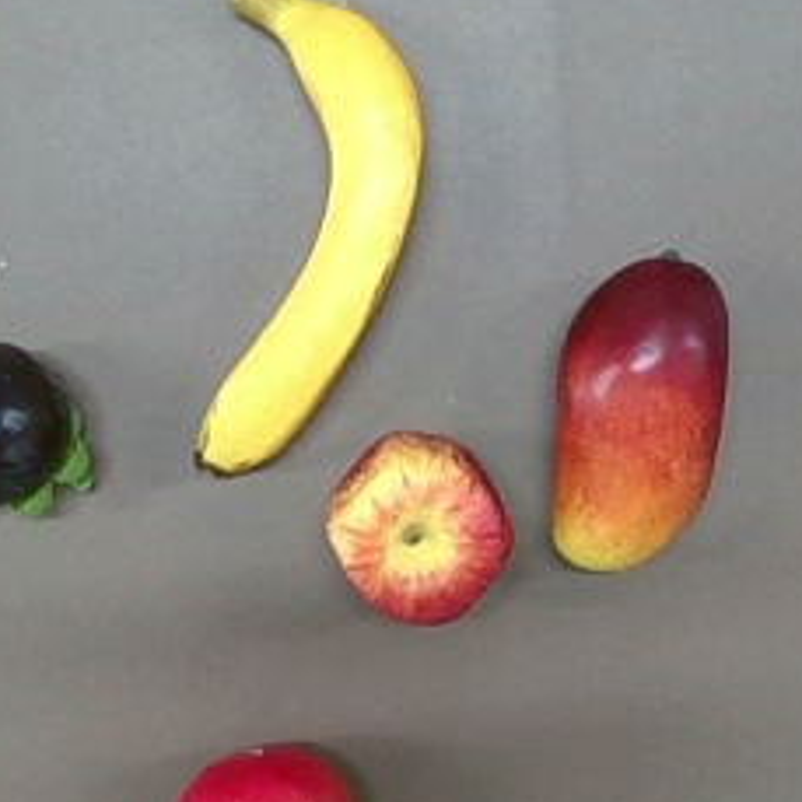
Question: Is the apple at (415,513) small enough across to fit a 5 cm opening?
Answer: No.

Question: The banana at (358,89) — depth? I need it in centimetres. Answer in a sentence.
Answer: The depth of the banana at (358,89) is 50.0 cm.

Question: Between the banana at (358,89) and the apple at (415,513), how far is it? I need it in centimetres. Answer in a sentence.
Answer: Between the apple at (415,513) and the banana at (358,89), the distance is 15.7 cm.

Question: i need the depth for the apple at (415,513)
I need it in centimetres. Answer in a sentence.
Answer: The camera's distance to the apple at (415,513) comes out to 49.5 cm.

